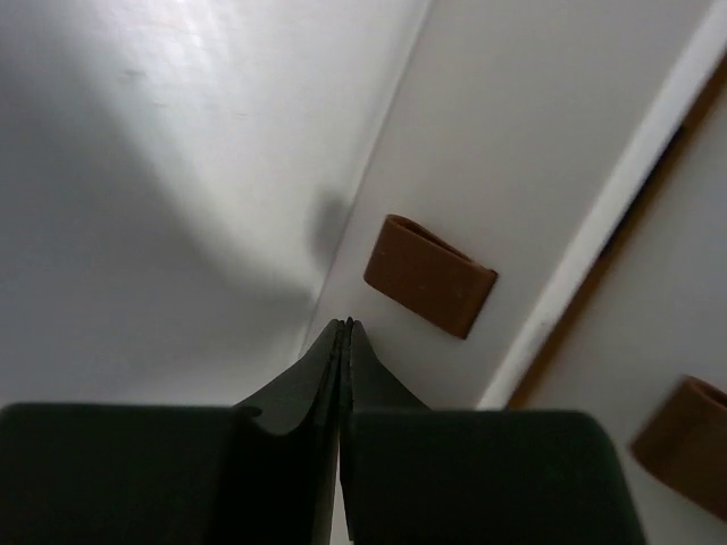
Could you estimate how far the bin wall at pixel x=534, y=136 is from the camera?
0.102 metres
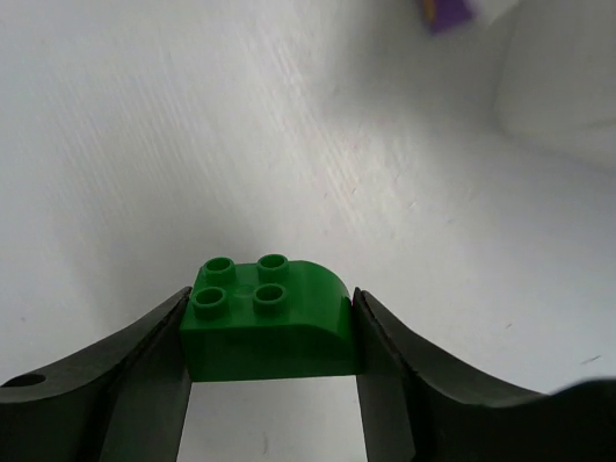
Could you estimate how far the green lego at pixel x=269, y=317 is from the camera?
0.115 metres
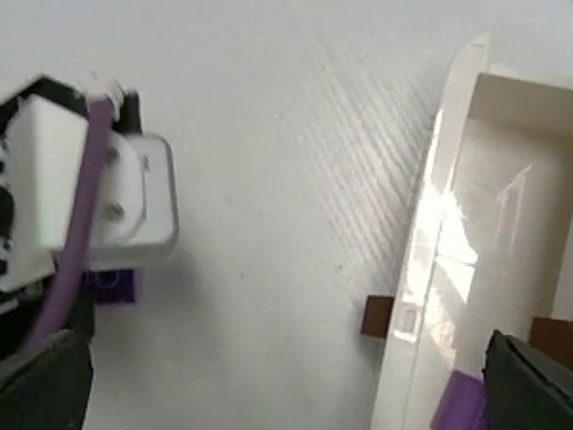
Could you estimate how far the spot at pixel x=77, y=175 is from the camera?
0.233 metres
